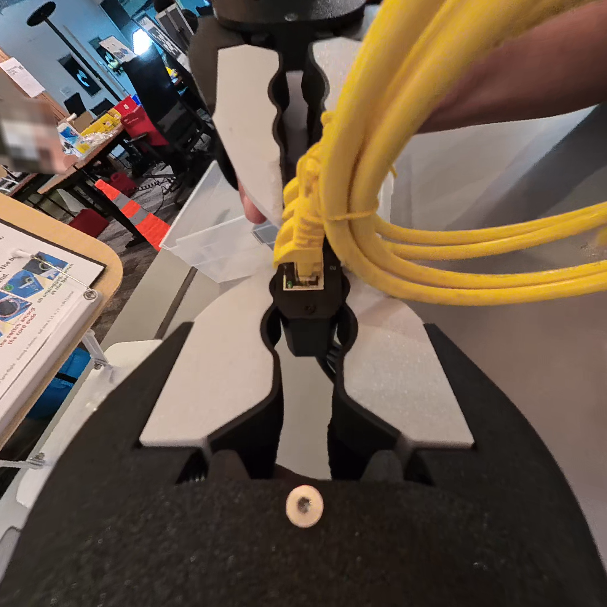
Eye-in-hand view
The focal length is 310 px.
Check which of pixel (x=299, y=414) and pixel (x=318, y=218) is farther from the camera.
pixel (x=299, y=414)
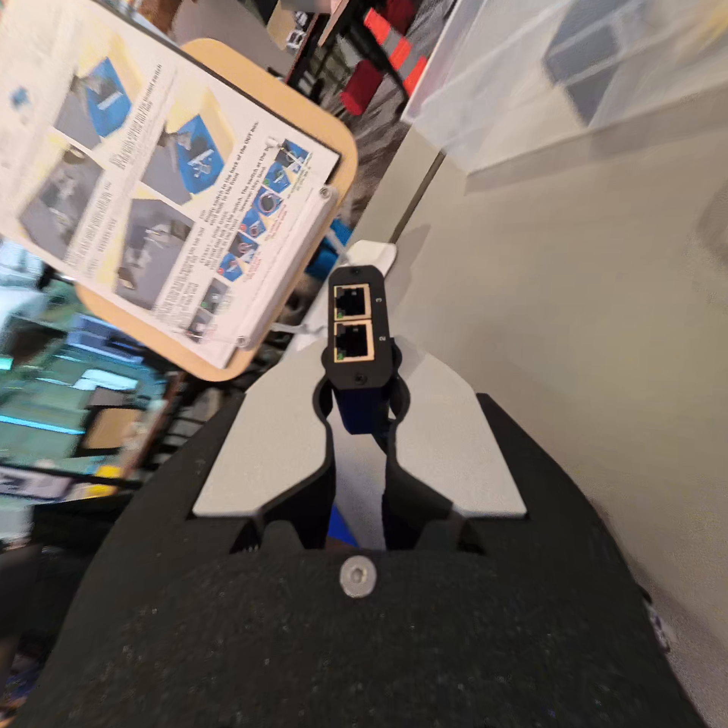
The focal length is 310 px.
Check which of pixel (x=113, y=419) and the instruction board at (x=157, y=177) is farther from the camera.
pixel (x=113, y=419)
